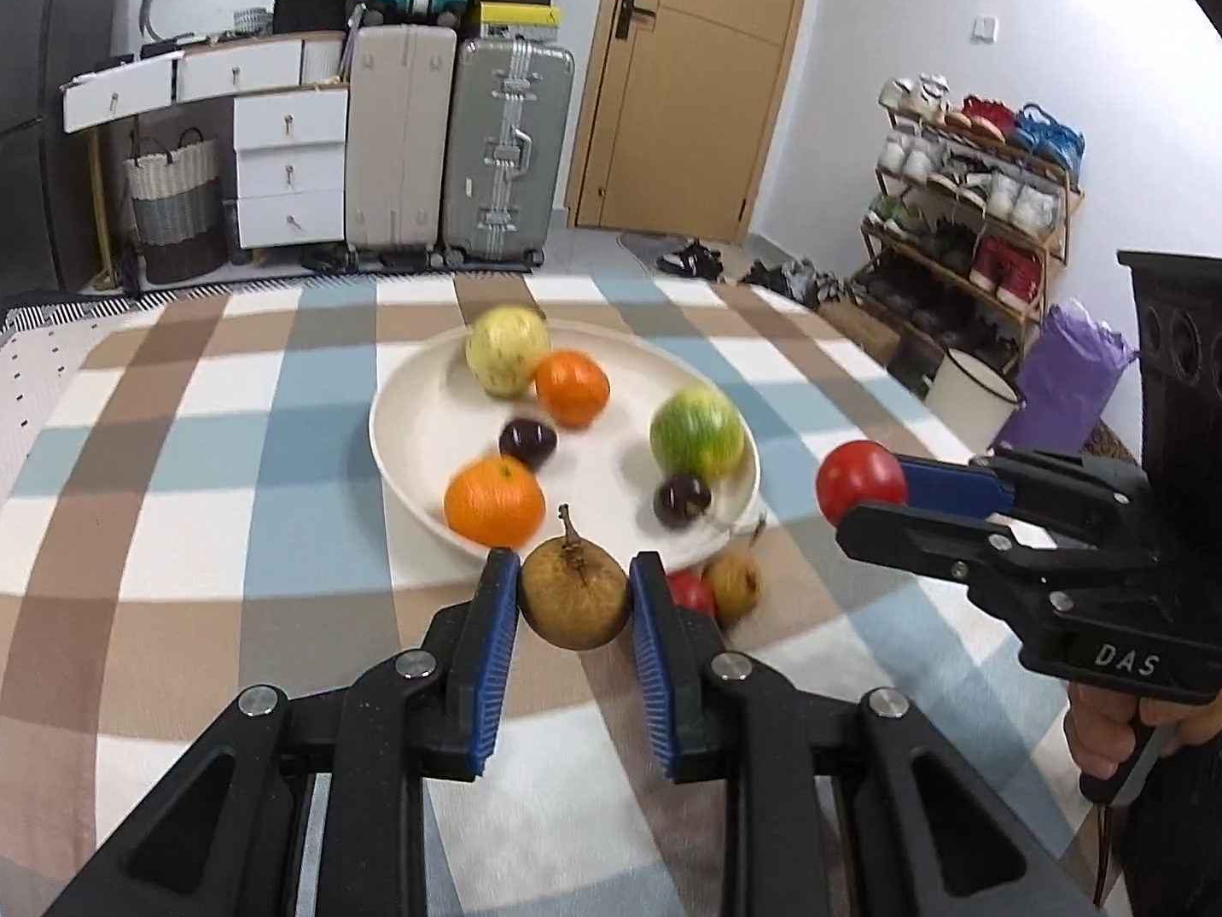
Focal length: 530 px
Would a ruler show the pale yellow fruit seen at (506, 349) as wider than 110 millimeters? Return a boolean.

False

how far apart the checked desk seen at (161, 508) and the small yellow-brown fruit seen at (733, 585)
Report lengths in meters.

0.305 meters.

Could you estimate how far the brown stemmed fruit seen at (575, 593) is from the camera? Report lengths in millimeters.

117 millimeters.

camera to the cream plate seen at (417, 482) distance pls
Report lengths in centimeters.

26.9 centimeters.

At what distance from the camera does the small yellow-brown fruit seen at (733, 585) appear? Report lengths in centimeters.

22.5 centimeters.

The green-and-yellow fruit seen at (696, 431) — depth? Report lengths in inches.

11.1 inches.

